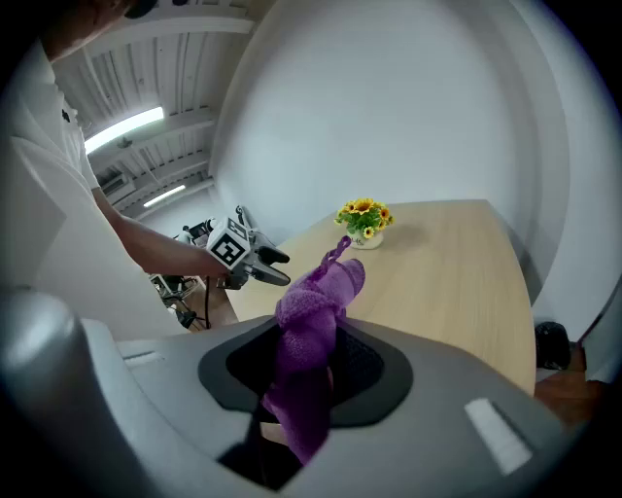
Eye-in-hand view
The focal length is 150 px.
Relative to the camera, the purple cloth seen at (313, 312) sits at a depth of 8.7 cm.
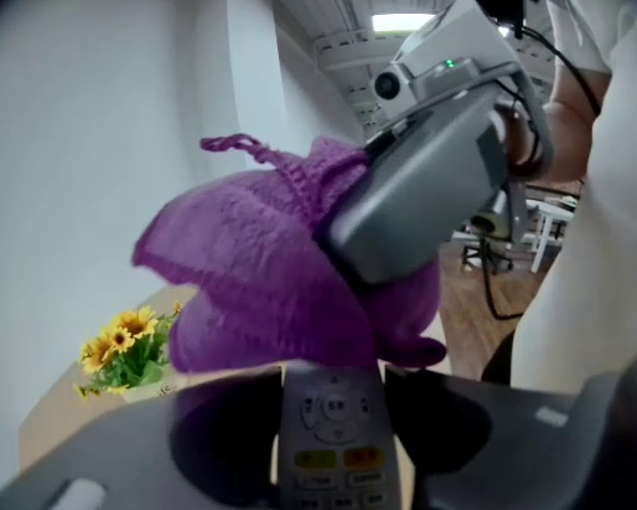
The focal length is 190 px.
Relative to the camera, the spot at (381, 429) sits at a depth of 5.0 cm.
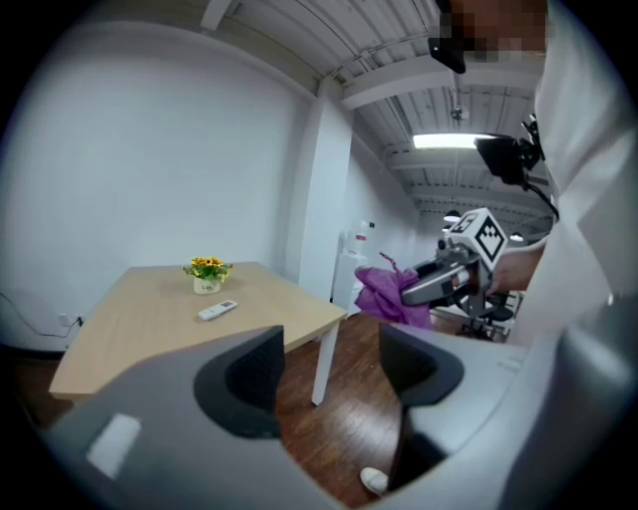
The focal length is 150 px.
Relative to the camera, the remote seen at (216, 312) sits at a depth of 46.1 cm.
